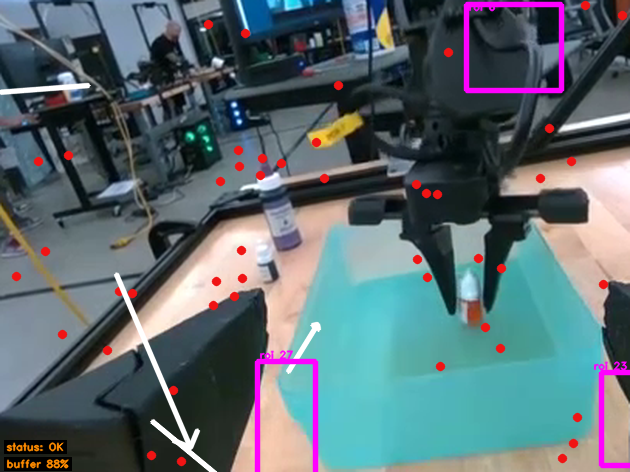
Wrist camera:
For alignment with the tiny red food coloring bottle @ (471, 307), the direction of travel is right.
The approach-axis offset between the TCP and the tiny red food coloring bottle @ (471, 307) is 262 millimetres.
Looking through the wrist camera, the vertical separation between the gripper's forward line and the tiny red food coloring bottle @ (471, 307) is 158 millimetres down.
